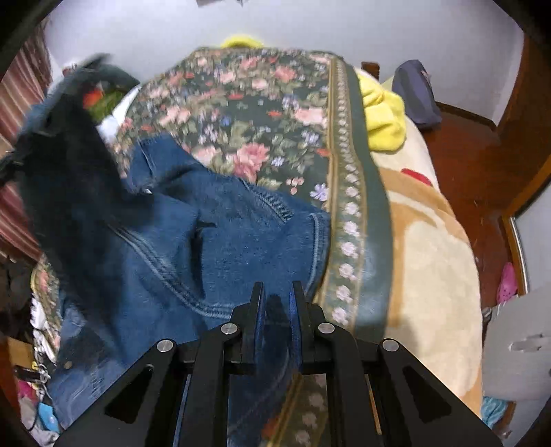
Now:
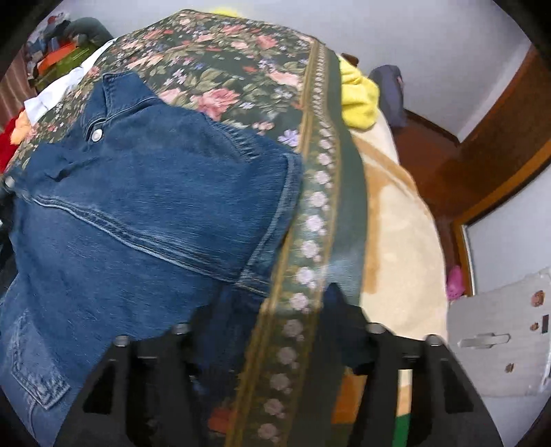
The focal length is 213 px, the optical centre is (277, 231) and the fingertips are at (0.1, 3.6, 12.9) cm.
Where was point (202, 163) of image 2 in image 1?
[245, 229]
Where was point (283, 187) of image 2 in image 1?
[314, 241]
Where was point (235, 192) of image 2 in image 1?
[275, 250]
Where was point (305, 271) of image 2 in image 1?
[339, 311]
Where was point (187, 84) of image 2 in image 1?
[220, 142]
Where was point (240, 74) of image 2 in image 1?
[267, 123]
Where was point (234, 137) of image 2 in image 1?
[271, 202]
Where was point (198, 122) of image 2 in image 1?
[237, 188]
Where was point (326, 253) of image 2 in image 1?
[357, 296]
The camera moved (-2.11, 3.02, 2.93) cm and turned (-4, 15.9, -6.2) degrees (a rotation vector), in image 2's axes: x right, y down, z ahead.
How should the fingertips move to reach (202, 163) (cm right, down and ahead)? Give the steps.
Same point in image 1: (245, 229)
Lens distortion: too large to triangulate
Depth: about 14.6 cm
Right of the camera: about -5.6 cm
Down from the camera: about -5.1 cm
Offset = (right, down, depth) - fingertips = (-5.6, -5.1, 14.6) - (0.1, 3.6, 12.9) = (-5.7, -8.7, 1.7) cm
Between the fingers? no
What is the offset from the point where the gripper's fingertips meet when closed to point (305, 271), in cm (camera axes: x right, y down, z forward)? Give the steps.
Same point in image 1: (339, 311)
Lens distortion: too large to triangulate
Depth: about 13.9 cm
Right of the camera = (x - centre x) * depth / focal length = (305 - 277) * 13.9 / 213 = 1.8 cm
Down from the camera = (y - centre y) * depth / focal length = (271 - 231) * 13.9 / 213 = 2.6 cm
Offset = (right, down, depth) - fingertips = (1.8, 2.6, 13.9) - (0.1, 3.6, 12.9) = (1.7, -1.0, 1.0) cm
Between the fingers? maybe
